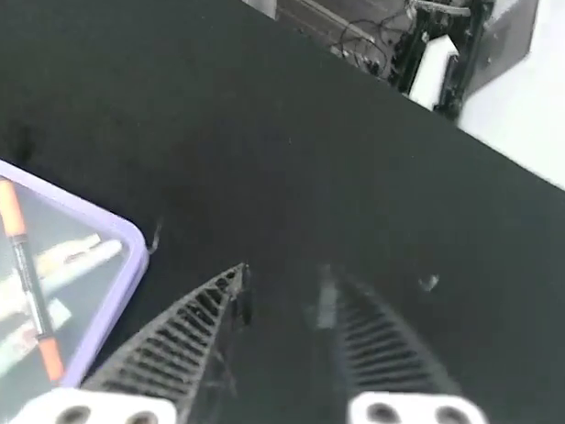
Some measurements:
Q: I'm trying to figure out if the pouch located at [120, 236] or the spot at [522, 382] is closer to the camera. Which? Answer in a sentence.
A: The pouch located at [120, 236] is nearer.
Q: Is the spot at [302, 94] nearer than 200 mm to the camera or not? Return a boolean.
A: false
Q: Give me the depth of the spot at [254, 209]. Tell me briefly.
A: Around 361 mm.
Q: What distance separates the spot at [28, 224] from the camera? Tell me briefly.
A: Roughly 305 mm from the viewpoint.
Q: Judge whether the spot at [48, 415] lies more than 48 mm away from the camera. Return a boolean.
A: true
